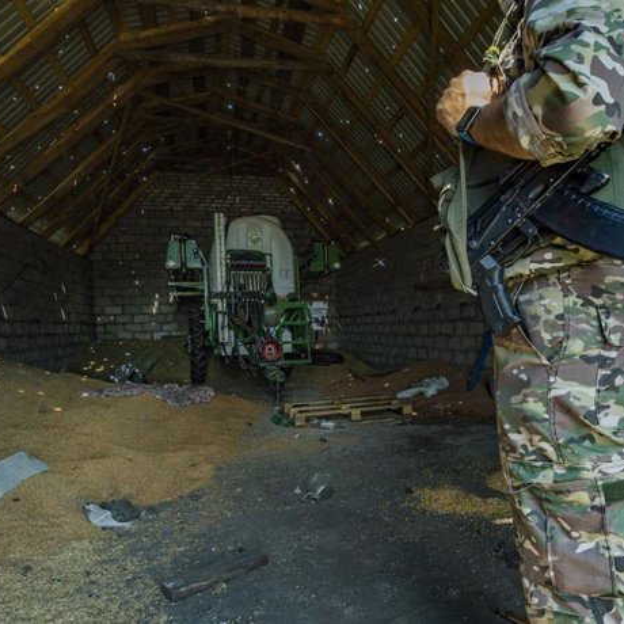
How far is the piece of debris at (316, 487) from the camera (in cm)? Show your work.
Endpoints: (294, 488), (333, 488)
True span ~ 22.0 cm
Span in the image = 333 - 294 = 39 px
Focal length ~ 480 px
Distance = focal length * true span / span in the image = 480 * 22.0 / 39 = 270.8 cm
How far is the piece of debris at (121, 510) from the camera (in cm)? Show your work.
Endpoints: (104, 501), (136, 520)
True span ~ 19.4 cm
Span in the image = sqrt((136 - 104)**2 + (520 - 501)**2) = 37 px
Distance = focal length * true span / span in the image = 480 * 19.4 / 37 = 251.7 cm
